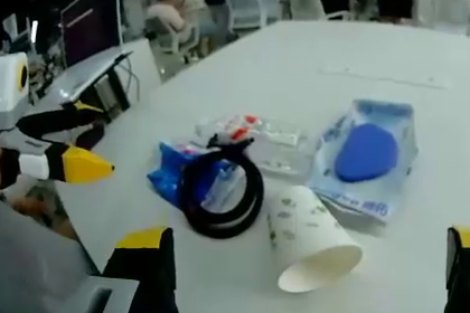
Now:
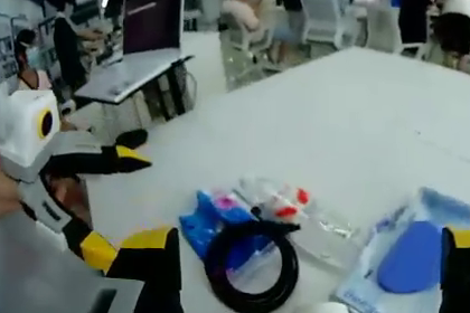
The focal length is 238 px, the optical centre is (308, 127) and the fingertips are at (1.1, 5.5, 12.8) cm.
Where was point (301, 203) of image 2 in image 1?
[250, 123]
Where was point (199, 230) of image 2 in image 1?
[167, 180]
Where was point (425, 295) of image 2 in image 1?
[388, 178]
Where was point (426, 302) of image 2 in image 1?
[391, 183]
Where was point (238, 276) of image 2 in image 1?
[211, 205]
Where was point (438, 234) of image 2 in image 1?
[382, 132]
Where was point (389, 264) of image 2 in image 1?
[344, 159]
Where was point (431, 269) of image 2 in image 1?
[386, 157]
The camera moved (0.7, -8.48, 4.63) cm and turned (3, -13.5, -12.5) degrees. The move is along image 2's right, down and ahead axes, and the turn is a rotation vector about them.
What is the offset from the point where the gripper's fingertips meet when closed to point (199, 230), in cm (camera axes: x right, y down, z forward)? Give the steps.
In image 1: (167, 180)
Lens distortion: too large to triangulate
Depth: about 26.7 cm
Right of the camera: about -14.2 cm
Down from the camera: about 13.6 cm
Offset = (right, down, depth) - fingertips = (-14.2, 13.6, 26.7) - (1.1, 5.5, 12.8) = (-15.3, 8.1, 13.9) cm
Between the fingers? no
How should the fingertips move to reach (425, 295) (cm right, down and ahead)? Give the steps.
In image 1: (388, 178)
Lens distortion: too large to triangulate
Depth: about 18.5 cm
Right of the camera: about 12.7 cm
Down from the camera: about 18.2 cm
Offset = (right, down, depth) - fingertips = (12.7, 18.2, 18.5) - (1.1, 5.5, 12.8) = (11.6, 12.7, 5.7) cm
Between the fingers? no
